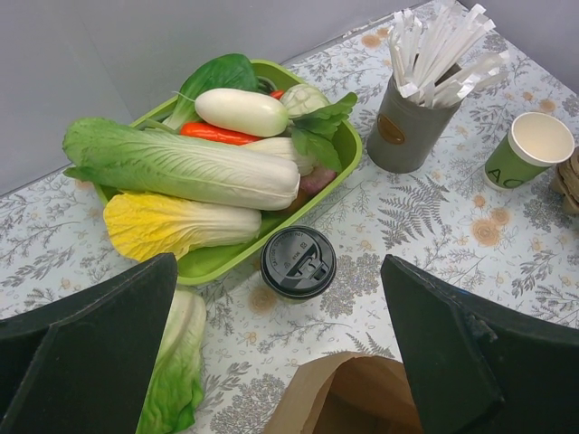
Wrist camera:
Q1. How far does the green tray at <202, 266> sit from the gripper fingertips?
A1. Right now, the green tray at <202, 266> is 385mm from the gripper tips.

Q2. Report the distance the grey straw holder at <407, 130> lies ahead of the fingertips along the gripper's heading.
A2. To be level with the grey straw holder at <407, 130>, the gripper must still advance 343mm.

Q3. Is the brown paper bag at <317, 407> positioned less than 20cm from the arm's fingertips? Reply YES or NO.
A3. YES

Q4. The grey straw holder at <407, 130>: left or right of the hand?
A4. The lateral correction needed for the grey straw holder at <407, 130> is to the right.

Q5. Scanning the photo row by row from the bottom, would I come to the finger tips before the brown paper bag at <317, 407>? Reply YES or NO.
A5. NO.

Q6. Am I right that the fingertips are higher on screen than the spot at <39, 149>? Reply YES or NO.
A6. NO.

